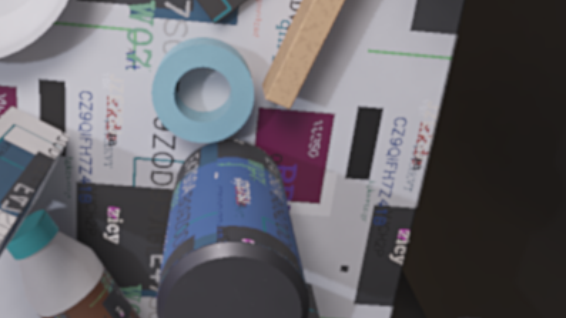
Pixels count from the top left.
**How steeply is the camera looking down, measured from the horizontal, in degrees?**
66 deg.

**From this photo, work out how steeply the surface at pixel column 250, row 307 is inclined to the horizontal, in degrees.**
0 deg.

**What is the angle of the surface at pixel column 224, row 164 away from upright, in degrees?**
0 deg.

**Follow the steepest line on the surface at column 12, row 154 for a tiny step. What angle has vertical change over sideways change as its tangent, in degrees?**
90 deg.

